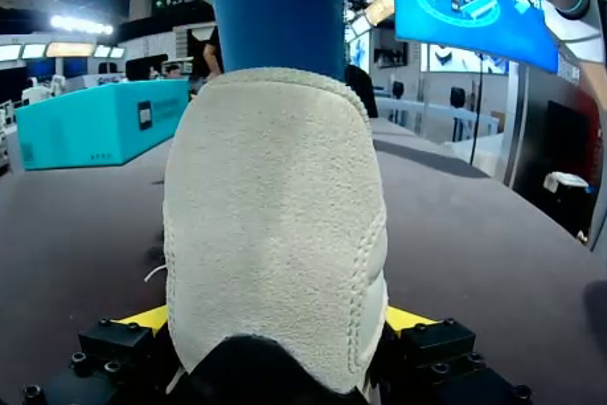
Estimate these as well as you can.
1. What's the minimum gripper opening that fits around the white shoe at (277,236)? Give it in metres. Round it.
The white shoe at (277,236) is roughly 0.06 m across.
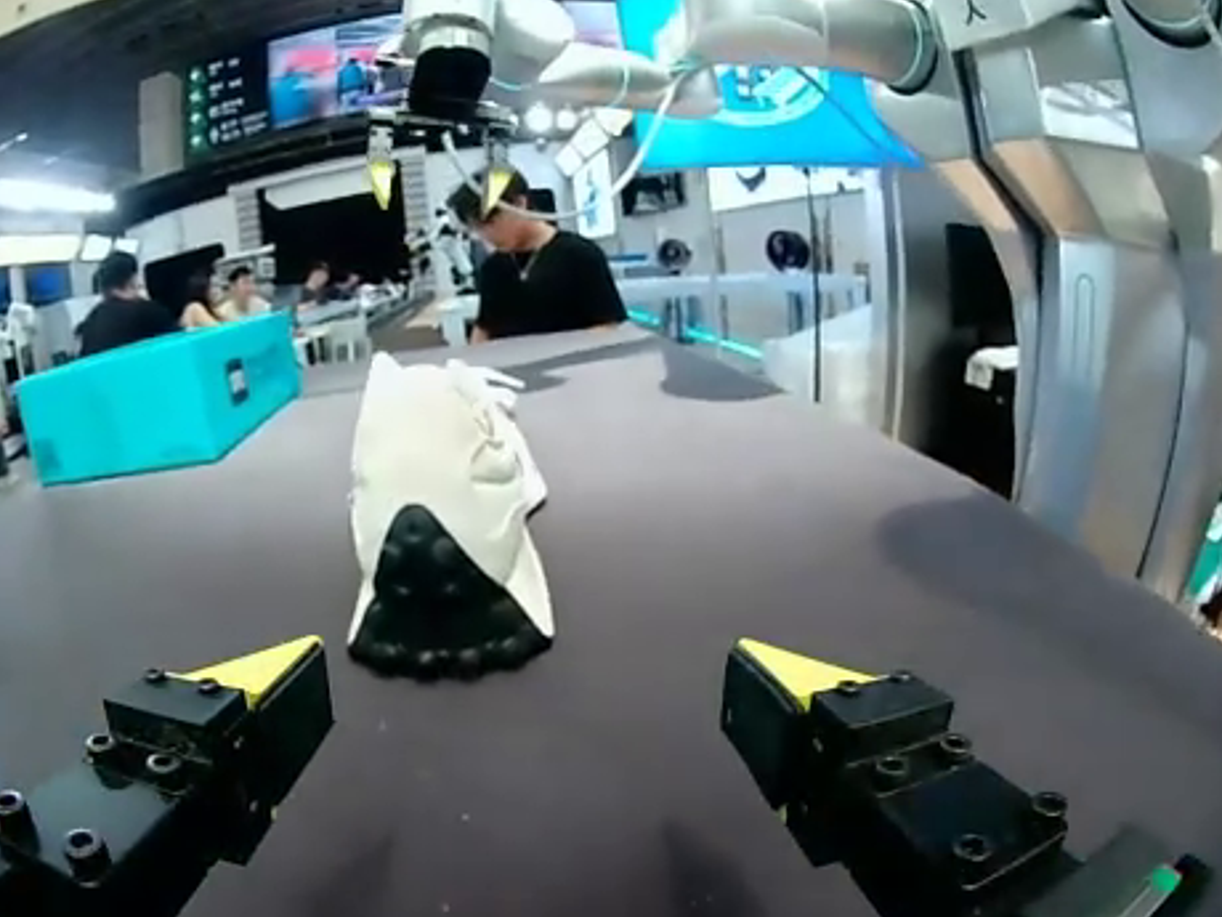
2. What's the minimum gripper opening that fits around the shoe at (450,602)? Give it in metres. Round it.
The shoe at (450,602) is roughly 0.07 m across.
